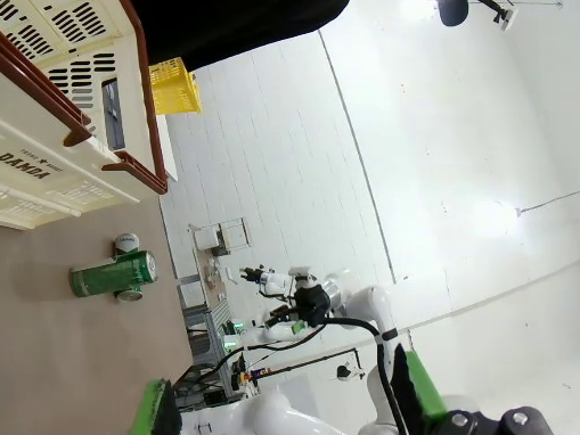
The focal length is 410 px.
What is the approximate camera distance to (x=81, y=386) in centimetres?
50.0

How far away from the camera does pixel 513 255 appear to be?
410.3 centimetres

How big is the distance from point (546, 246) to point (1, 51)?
4.993m

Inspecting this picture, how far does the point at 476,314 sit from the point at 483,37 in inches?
127.63

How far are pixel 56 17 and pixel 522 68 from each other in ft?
16.908

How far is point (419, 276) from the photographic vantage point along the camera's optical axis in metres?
4.148

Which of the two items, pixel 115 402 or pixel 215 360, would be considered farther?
pixel 215 360

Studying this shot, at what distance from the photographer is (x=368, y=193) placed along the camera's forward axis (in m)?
4.254

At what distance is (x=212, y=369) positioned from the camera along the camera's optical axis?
2559mm

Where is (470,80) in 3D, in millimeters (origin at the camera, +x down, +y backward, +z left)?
(-1574, -4280, -2073)

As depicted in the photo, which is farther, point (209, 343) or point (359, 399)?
point (359, 399)

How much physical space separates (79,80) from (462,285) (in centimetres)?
429.1

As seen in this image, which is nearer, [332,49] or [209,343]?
[209,343]

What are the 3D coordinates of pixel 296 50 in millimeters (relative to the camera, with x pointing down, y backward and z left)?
(-1877, -4409, -89)

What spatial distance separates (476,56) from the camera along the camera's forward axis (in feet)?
14.104

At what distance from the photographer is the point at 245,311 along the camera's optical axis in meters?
4.100

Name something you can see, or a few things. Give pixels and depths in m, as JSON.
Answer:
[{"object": "basket", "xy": [9, 116], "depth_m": 0.195}, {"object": "upright can", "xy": [112, 276], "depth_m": 0.566}]

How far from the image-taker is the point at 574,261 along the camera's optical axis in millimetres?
4055
